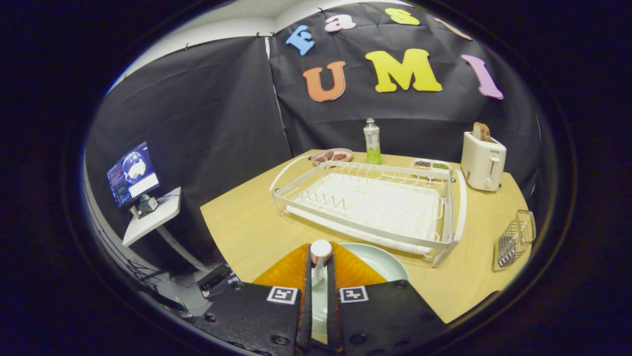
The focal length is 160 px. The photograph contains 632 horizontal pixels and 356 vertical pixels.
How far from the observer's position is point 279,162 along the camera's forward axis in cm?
110.3

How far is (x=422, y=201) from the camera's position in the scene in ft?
1.12

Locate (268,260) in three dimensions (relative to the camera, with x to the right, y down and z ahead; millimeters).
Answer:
(-101, 173, 262)

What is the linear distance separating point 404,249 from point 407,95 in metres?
0.77

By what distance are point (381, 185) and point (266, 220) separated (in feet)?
1.12

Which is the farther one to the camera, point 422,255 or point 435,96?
point 435,96

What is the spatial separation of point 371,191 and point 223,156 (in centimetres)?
83.4

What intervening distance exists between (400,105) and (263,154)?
885mm

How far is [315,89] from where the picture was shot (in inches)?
32.51

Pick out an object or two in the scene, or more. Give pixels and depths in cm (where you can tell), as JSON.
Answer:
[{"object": "wire basket", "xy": [514, 240]}, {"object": "white dish rack", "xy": [375, 202], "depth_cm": 37.5}, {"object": "pale green plate", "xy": [382, 262], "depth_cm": 20.8}, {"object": "worktop", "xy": [246, 232], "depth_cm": 34.7}, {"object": "white spoon", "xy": [320, 262]}]

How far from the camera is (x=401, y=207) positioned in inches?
13.42

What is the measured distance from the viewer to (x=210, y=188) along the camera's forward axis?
783 mm

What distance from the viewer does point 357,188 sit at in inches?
17.79

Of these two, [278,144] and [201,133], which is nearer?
[201,133]

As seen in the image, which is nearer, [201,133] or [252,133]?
[201,133]

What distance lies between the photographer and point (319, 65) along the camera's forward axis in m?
0.71

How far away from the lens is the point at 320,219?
0.32 meters

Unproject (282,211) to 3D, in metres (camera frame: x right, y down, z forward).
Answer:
(-0.101, 0.088, 0.409)
